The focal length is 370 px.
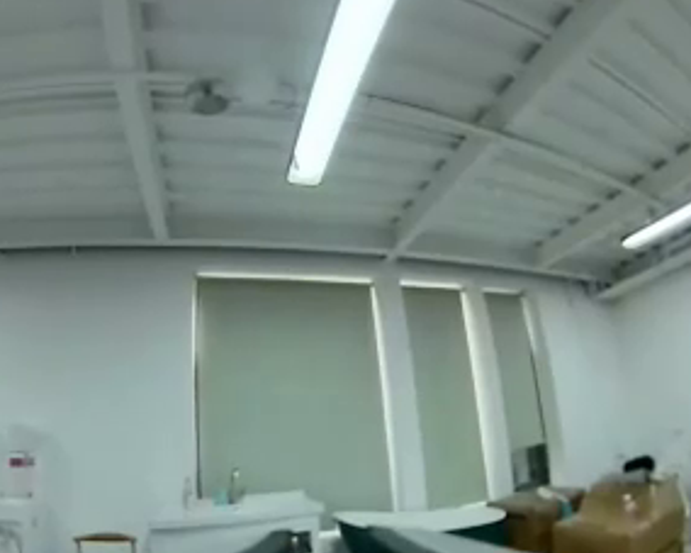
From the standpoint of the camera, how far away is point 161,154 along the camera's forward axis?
81.28 inches

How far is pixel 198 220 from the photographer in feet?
8.68

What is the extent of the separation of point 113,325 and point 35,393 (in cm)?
74.4

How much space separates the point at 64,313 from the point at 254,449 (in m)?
1.75

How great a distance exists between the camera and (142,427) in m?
2.12

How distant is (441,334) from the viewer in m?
3.33

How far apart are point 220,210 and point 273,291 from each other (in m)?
0.76

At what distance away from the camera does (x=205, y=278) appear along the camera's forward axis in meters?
2.80

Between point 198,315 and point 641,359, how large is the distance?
4.76 meters

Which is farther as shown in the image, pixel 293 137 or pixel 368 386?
pixel 368 386

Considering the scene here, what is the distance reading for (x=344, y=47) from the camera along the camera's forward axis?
132.6 centimetres

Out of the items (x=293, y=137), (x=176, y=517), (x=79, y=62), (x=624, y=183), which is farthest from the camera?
(x=624, y=183)

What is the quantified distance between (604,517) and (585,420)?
1.83m

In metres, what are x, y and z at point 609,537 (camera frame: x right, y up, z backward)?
(1.539, -1.379, -1.509)

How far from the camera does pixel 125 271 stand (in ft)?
8.43

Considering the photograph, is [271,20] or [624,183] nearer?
[271,20]

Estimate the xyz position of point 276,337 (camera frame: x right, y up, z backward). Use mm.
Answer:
(-538, -467, -2794)

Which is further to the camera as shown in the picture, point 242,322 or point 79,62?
point 242,322

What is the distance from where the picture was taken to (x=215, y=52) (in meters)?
1.56

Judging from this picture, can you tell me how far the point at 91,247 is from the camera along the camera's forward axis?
100.61 inches

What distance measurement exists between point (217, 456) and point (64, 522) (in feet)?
3.79

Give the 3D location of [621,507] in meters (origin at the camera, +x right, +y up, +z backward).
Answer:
(1.726, -1.310, -1.675)

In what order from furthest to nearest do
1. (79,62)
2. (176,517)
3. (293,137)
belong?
(293,137) → (176,517) → (79,62)
